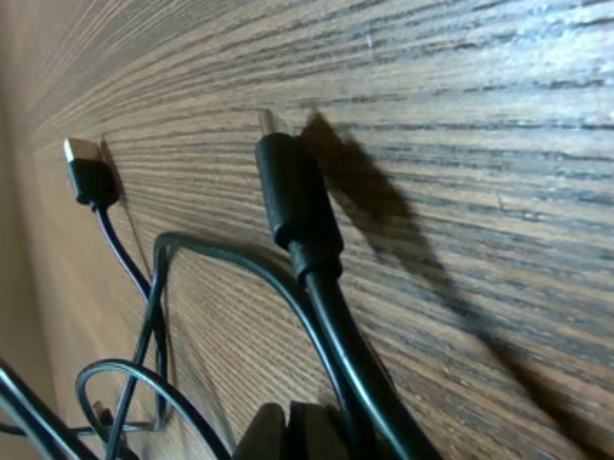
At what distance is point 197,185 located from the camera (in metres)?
0.126

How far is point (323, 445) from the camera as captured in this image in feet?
0.248

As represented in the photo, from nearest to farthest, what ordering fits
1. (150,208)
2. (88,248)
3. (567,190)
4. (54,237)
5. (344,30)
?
(567,190)
(344,30)
(150,208)
(88,248)
(54,237)

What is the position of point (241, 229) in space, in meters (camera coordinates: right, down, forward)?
(-0.013, 0.000, 0.109)

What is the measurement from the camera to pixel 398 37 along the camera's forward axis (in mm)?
63

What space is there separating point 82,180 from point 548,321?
18.0cm

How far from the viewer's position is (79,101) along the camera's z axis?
23.4 cm

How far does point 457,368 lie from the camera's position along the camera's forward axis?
2.57 inches

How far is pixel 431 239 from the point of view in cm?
6.5

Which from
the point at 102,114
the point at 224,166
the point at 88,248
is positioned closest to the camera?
the point at 224,166

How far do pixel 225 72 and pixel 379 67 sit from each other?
43 millimetres

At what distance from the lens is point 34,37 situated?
0.318 metres

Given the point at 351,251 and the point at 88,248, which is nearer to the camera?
the point at 351,251

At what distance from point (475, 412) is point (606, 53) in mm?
40

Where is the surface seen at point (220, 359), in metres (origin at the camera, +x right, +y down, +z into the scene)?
(-0.021, 0.031, 0.137)

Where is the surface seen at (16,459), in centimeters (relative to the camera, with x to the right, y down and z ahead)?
(-32.5, 25.7, 62.8)

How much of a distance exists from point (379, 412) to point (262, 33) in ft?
0.192

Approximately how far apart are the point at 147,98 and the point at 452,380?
113mm

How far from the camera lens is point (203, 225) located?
0.128m

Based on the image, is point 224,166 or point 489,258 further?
point 224,166

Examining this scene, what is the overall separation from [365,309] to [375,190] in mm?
17

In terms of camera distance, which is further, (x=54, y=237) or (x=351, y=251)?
(x=54, y=237)

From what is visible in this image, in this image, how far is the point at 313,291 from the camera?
0.239 ft
